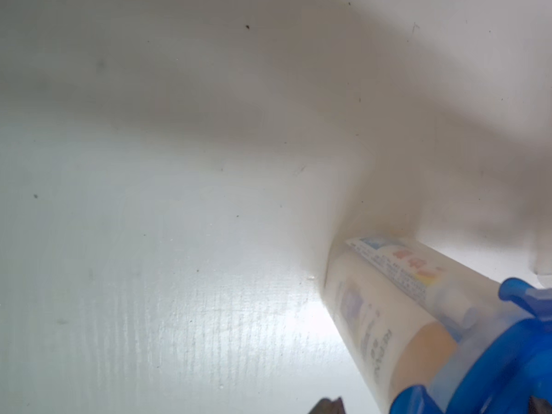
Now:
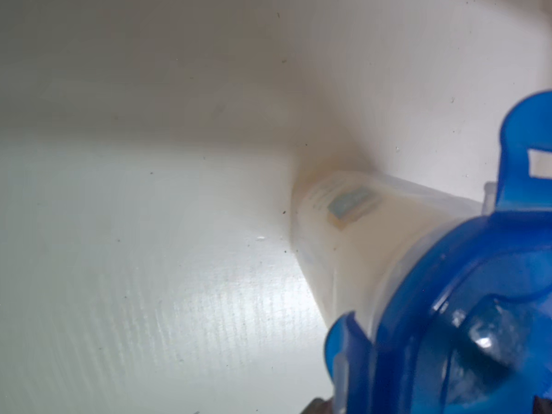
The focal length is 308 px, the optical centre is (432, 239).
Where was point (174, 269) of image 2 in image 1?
[236, 299]
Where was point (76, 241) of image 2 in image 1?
[166, 268]
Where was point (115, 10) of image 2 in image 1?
[242, 90]
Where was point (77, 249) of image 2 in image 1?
[165, 276]
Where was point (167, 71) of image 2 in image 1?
[269, 138]
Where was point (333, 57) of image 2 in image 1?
[395, 135]
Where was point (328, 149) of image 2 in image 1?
[379, 207]
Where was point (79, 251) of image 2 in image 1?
[166, 277]
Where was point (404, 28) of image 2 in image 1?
[452, 116]
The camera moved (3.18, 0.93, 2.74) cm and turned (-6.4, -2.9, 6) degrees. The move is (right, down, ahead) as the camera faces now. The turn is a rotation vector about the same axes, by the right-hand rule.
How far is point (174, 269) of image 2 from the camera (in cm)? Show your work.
In image 1: (236, 299)
Lens distortion: small
Without the rotation = (236, 299) rotated by (6.4, 2.9, -6) degrees = (266, 281)
Disparity in x = 266 - 174 = 92 px
Pixels from centre = 266 - 432 = -166 px
Depth = (focal length * move right - pixels from centre * move ahead) / disparity = (308 * 3.18 - (-166) * 2.74) / 92 = (979.44 - (-454.84)) / 92 = 1434.28 / 92 = 15.6 cm
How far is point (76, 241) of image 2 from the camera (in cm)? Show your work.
In image 1: (166, 268)
Lens distortion: small
Without the rotation = (166, 268) rotated by (6.4, 2.9, -6) degrees = (197, 259)
Disparity in x = 197 - 76 = 121 px
Pixels from centre = 197 - 432 = -235 px
Depth = (focal length * move right - pixels from centre * move ahead) / disparity = (308 * 3.18 - (-235) * 2.74) / 121 = (979.44 - (-643.9)) / 121 = 1623.34 / 121 = 13.4 cm
